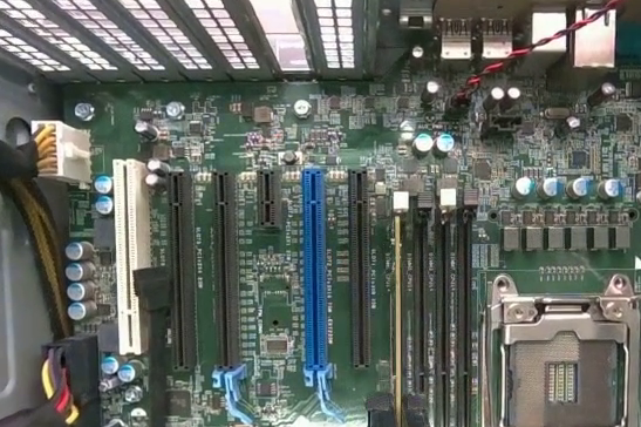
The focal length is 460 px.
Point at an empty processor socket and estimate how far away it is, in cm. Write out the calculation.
Pixel: (565, 374)
Edges: (488, 374), (640, 374)
Size in pixels = 640 − 488 = 152 px
Actual size ≈ 7.3 cm
Distance from the camera = focal length × actual size ÷ size in pixels = 460 × 7.3 ÷ 152 = 22.1 cm
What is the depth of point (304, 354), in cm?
21.8
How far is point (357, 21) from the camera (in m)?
0.16
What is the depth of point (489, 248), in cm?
21.7
